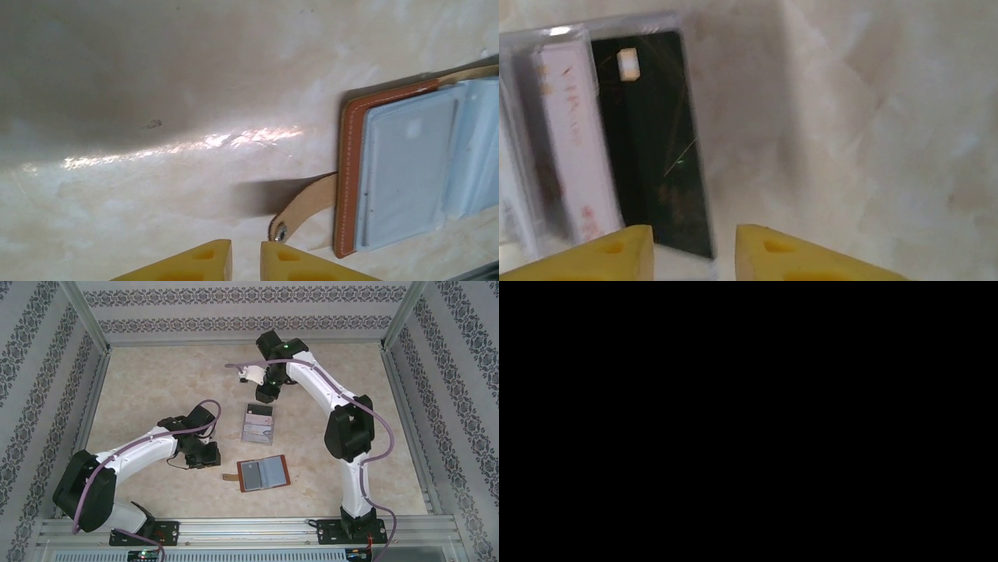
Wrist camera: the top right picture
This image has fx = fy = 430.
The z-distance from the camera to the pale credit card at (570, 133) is 166mm.
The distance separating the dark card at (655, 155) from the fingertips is 71mm.
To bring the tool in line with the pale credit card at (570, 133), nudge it left.
